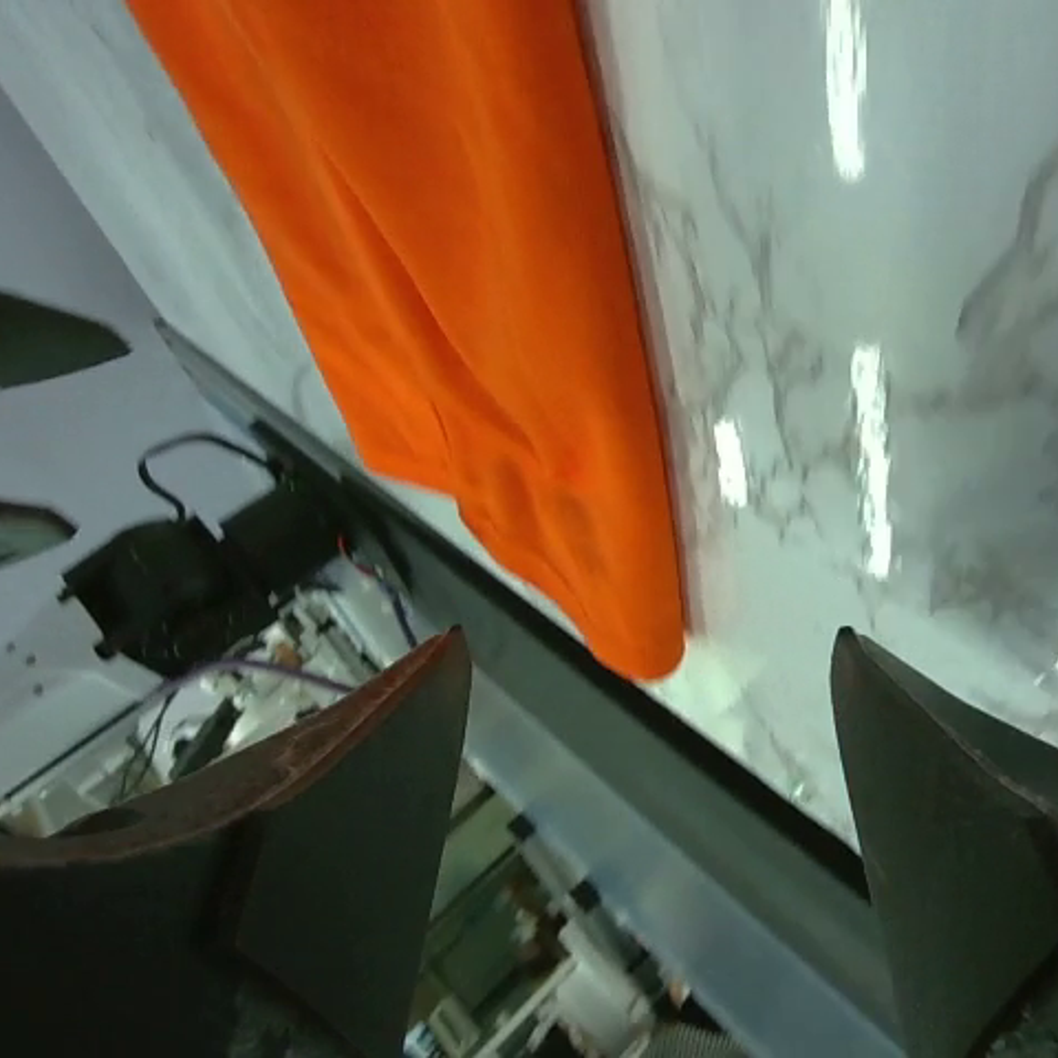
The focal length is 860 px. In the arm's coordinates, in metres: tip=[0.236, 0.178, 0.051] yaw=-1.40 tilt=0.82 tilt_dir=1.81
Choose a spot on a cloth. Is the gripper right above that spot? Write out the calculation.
Cloth: pixel (411, 155)
Going straight down, the gripper lands at: (804, 521)
Error right in the image ≈ -0.092 m
Error up in the image ≈ 0.044 m
Image right, in the arm's axes = (cos(yaw), sin(yaw)) = (cos(-1.40), sin(-1.40)) = (0.170, -0.985)
Image up, in the arm's axes = (-sin(yaw), cos(yaw)) = (0.985, 0.170)
Move = error right × image right + error up × image up = -0.092 × (0.170, -0.985) + 0.044 × (0.985, 0.170) = (0.028, 0.098) m
Goal = tip + move = (0.236, 0.178) + (0.028, 0.098) = (0.264, 0.276) m
Length of the move = √(0.028² + 0.098²) = 0.102 m
Lined up (within 0.02 m)? 0.102 ≥ 0.02, so no
